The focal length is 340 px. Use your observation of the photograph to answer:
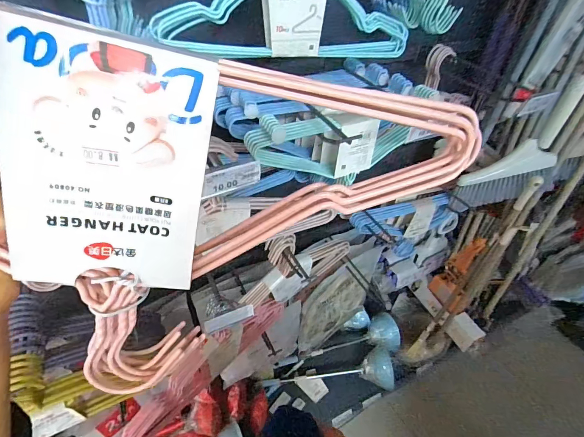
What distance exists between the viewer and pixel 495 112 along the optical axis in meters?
0.908

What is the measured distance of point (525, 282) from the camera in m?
1.236

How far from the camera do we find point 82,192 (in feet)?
0.593

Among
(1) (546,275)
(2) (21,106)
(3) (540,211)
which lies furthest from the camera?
(1) (546,275)

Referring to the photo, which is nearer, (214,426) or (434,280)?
(214,426)

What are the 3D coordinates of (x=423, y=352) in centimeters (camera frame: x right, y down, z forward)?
(53.3, 55.0, 134.7)

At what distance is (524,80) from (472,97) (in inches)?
8.52

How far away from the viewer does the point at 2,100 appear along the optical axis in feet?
0.495

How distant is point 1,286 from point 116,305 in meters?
0.059

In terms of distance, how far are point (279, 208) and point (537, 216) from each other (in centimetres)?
114.0

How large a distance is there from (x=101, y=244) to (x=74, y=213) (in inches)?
0.86

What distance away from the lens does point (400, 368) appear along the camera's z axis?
4.378 feet

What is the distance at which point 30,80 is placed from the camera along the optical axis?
15.3 centimetres

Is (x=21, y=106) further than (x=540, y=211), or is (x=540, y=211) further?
(x=540, y=211)

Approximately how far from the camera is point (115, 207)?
189 millimetres

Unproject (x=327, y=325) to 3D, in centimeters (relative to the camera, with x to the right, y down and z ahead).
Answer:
(12.9, 39.2, 121.1)

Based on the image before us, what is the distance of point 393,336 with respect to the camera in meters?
1.362

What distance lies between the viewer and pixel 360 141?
2.000 feet

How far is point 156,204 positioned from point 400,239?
0.870m

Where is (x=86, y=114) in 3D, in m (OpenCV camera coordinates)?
(-0.100, -0.050, 0.167)

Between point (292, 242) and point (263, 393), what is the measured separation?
2.709 feet

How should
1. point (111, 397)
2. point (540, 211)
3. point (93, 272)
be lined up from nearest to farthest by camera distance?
point (93, 272)
point (111, 397)
point (540, 211)

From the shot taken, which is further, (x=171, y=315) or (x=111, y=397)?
(x=171, y=315)
